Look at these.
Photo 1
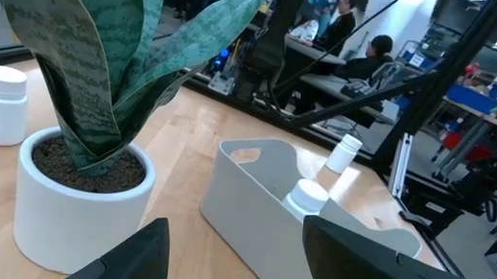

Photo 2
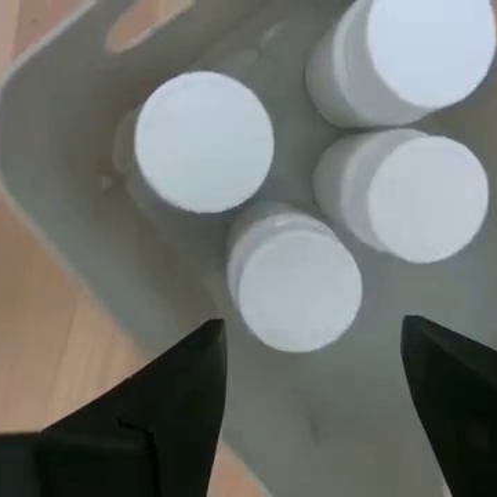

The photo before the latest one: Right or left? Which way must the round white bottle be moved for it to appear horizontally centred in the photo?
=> right
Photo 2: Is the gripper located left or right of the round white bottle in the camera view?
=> left
